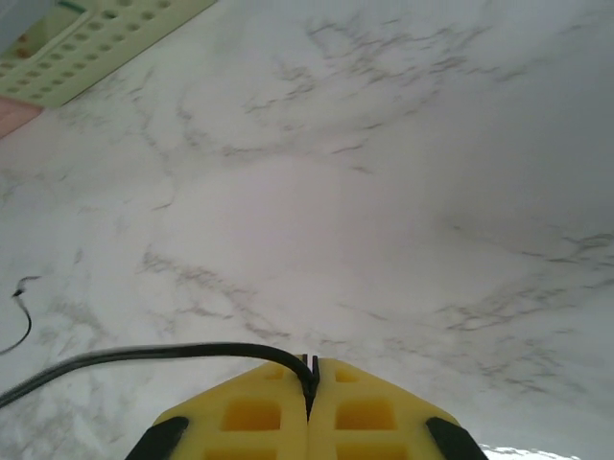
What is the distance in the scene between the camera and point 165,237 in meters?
0.251

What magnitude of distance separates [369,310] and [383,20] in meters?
0.140

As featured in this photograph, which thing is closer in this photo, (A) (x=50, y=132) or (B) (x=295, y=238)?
(B) (x=295, y=238)

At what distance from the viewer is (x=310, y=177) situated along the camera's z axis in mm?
198

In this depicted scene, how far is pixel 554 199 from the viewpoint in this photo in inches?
5.67

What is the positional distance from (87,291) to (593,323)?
316 mm

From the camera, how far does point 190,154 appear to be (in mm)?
242

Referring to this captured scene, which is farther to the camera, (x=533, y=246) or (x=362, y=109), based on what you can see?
(x=362, y=109)

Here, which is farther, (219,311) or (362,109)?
(219,311)

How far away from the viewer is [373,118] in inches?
7.16

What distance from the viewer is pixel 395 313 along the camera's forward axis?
0.566 feet

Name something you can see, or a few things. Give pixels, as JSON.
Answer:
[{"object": "black cable", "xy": [144, 356]}]

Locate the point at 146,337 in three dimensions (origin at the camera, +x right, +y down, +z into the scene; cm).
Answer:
(-11.0, 7.2, 25.7)

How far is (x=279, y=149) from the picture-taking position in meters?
0.208

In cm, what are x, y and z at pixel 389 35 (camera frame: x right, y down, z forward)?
(3.9, -9.4, 18.0)

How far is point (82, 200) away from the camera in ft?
0.988

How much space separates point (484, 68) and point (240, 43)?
140 mm

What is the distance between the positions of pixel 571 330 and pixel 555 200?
49 millimetres
